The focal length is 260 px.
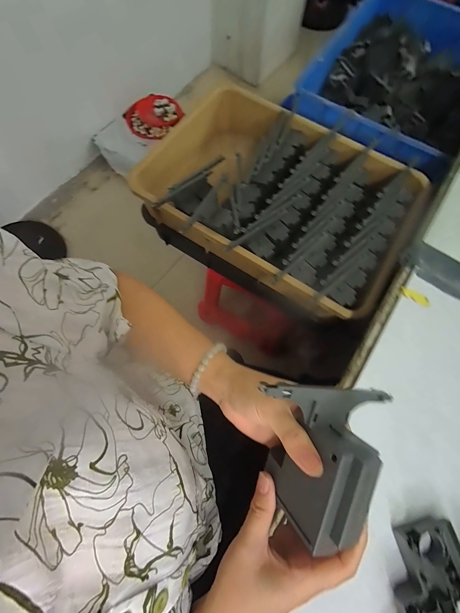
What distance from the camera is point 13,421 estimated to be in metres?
0.121

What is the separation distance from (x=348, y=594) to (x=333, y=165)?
681 millimetres

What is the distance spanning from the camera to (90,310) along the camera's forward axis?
0.207 metres

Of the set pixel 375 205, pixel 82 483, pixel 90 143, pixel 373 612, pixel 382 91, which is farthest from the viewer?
pixel 90 143

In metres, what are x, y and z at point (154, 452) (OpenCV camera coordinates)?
(-0.056, 0.108, 0.190)

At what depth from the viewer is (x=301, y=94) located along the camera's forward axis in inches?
24.98

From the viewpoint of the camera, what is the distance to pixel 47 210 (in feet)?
4.560

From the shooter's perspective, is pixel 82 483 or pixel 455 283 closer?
pixel 82 483

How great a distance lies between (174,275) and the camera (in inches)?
46.70

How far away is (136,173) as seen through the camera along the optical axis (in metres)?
0.519

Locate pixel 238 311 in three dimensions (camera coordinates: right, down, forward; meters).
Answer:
(0.041, 0.023, 1.210)

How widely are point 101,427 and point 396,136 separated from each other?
79.1 cm

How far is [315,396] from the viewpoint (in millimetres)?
191

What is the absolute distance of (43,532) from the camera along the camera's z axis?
0.435ft

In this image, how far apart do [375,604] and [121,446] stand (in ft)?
1.063

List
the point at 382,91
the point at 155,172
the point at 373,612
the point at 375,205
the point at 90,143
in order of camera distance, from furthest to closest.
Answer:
the point at 90,143 > the point at 382,91 > the point at 155,172 > the point at 375,205 > the point at 373,612

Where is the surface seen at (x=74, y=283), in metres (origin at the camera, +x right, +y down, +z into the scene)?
(-0.127, -0.019, 0.210)

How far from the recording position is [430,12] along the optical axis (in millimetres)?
775

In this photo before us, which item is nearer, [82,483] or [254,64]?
[82,483]

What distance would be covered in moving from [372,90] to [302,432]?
1.083 meters

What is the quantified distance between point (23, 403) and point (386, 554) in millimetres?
384

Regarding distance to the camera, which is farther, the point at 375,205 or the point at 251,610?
the point at 375,205

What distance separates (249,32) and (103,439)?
2212 mm
